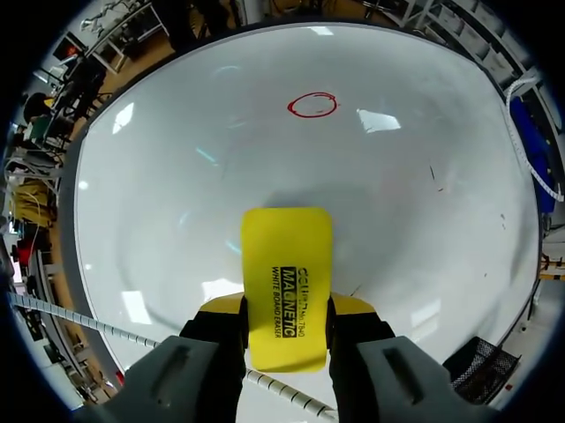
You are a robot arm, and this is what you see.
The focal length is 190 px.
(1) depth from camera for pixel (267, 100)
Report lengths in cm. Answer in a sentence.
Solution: The z-distance from the camera to pixel (267, 100) is 13.5 centimetres.
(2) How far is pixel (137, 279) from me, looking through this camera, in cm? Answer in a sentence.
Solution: The estimated depth of pixel (137, 279) from the camera is 12.7 centimetres.
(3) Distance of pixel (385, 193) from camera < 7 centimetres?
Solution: no
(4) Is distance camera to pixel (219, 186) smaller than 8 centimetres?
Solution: no
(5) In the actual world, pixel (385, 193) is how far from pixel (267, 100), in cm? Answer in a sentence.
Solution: A straight line from pixel (385, 193) to pixel (267, 100) would be 12.1 centimetres long.
